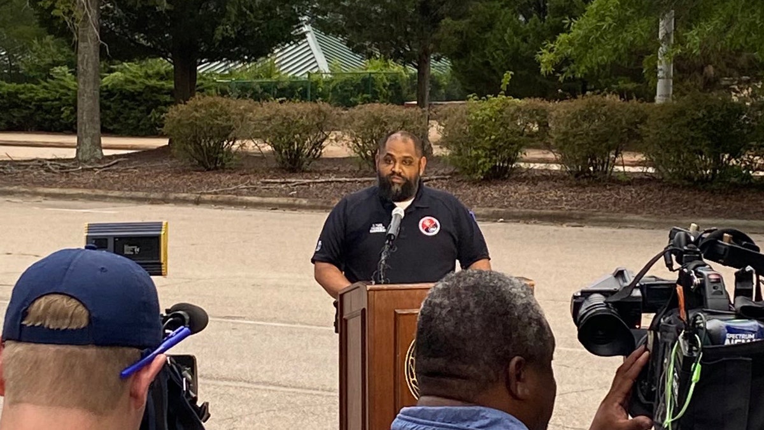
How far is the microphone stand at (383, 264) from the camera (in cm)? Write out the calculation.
Endpoints: (390, 239), (379, 283)
Physical span ~ 20.0 cm
Span in the image = sqrt((390 - 379)**2 + (283 - 239)**2) = 45 px
Focal length ~ 1060 px
Depth = focal length * physical span / span in the image = 1060 * 20.0 / 45 = 471.1 cm
